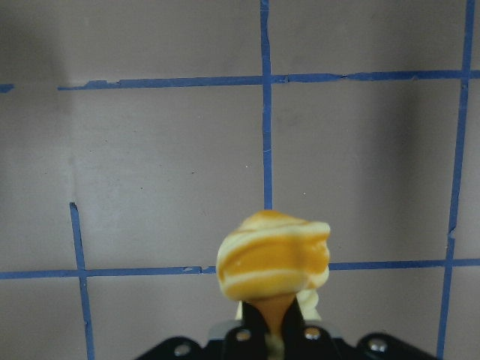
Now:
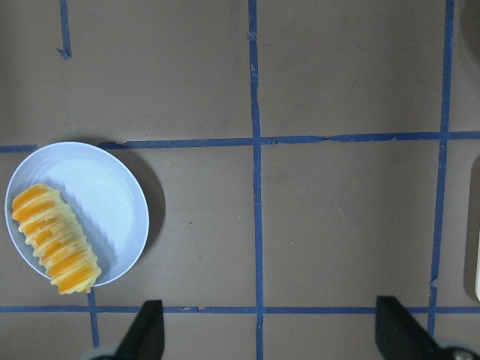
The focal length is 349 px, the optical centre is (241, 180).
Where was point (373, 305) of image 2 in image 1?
[389, 259]
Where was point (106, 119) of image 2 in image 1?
[97, 54]
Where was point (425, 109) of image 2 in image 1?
[447, 45]
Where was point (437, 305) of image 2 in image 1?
[455, 258]
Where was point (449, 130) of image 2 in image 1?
[471, 68]
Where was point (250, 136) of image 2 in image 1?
[260, 73]
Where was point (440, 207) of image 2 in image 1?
[460, 152]
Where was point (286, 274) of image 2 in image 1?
hidden
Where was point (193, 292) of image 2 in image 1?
[196, 250]
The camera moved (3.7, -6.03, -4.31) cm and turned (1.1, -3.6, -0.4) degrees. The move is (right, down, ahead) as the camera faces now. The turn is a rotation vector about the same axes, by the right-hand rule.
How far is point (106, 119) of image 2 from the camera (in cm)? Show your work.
Match in image 1: (97, 54)
Lens distortion: small
Corrected for the turn = (97, 54) rotated by (-1.1, 3.6, 0.4) degrees = (124, 63)
Parallax in y = 63 − 119 = -56 px
Pixels from centre = 63 − 180 = -117 px
Depth = (focal length × move down − pixels from centre × move ahead) / parallax = (349 × (-6.03) − (-117) × (-4.31)) / (-56) = (-2104.47 − 504.27) / (-56) = -2608.74 / (-56) = 46.6 cm
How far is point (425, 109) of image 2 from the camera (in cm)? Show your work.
Match in image 1: (447, 45)
Lens distortion: small
Corrected for the turn = (447, 45) rotated by (-1.1, 3.6, 0.4) degrees = (477, 49)
Parallax in y = 49 − 109 = -60 px
Pixels from centre = 49 − 180 = -131 px
Depth = (focal length × move down − pixels from centre × move ahead) / parallax = (349 × (-6.03) − (-131) × (-4.31)) / (-60) = (-2104.47 − 564.61) / (-60) = -2669.08 / (-60) = 44.5 cm
